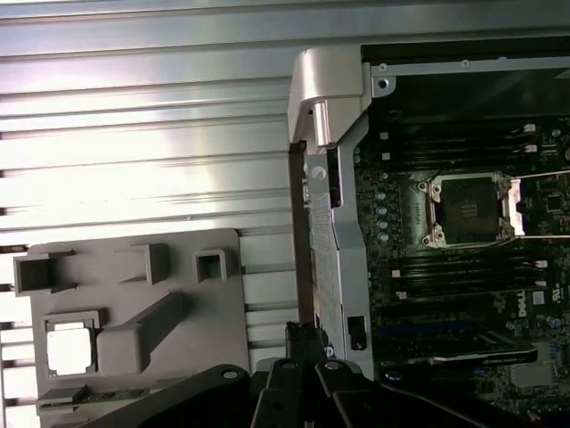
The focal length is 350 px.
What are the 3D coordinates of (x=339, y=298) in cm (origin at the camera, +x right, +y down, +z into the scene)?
(3.3, 4.5, 20.7)

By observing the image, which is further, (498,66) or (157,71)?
(157,71)

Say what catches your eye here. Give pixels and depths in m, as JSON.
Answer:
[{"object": "small silver-grey square cpu", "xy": [72, 346], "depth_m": 0.344}, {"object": "ribbed metal bench", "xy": [134, 117], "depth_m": 0.370}, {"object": "grey plastic tray", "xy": [215, 308], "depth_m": 0.366}]

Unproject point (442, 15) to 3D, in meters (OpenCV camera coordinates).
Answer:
(0.170, -0.219, 0.373)

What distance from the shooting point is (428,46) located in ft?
0.68

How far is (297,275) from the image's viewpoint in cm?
35.6

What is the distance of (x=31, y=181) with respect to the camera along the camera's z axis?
0.37 m

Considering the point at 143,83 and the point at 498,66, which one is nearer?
the point at 498,66

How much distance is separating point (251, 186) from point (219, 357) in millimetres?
180

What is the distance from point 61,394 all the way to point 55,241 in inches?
6.01

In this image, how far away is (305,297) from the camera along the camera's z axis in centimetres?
35.5

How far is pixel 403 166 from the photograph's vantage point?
35.7 cm

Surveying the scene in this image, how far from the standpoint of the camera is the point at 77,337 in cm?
34.5

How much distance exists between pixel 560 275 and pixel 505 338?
113mm

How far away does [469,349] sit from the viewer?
294 millimetres

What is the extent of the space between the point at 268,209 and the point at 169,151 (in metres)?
0.12

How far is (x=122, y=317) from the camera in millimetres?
362

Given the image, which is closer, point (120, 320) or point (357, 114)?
point (357, 114)
